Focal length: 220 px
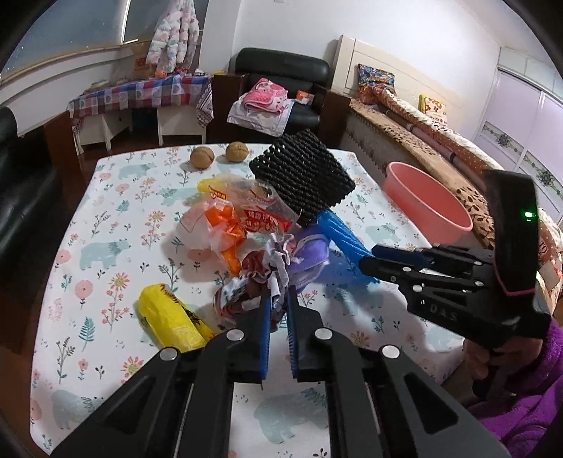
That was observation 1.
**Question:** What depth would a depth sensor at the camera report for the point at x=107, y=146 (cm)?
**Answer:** 124.5cm

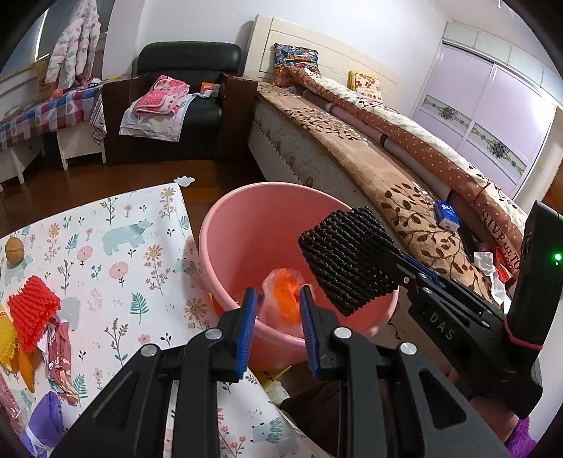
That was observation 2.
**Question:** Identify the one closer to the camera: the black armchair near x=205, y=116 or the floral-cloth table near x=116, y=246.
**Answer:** The floral-cloth table

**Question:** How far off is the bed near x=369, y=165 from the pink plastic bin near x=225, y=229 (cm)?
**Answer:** 44.8cm

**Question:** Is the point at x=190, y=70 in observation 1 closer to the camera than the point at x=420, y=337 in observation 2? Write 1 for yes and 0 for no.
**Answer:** 0

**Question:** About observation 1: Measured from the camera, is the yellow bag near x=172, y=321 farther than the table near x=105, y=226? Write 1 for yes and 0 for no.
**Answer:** 0

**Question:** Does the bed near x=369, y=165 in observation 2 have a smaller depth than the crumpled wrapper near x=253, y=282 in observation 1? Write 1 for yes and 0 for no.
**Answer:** 0

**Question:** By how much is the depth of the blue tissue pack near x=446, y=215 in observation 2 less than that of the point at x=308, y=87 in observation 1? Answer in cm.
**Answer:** 106.7cm

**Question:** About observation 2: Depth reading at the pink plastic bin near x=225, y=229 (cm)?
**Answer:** 24.6cm

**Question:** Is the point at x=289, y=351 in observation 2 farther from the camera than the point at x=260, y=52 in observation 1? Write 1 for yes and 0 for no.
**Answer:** 0

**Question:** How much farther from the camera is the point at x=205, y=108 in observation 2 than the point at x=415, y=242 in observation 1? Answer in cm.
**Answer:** 73.9cm

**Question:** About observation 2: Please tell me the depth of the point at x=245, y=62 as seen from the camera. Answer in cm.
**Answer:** 126.2cm

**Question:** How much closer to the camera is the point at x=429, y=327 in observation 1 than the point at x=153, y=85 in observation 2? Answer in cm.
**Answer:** 76.7cm

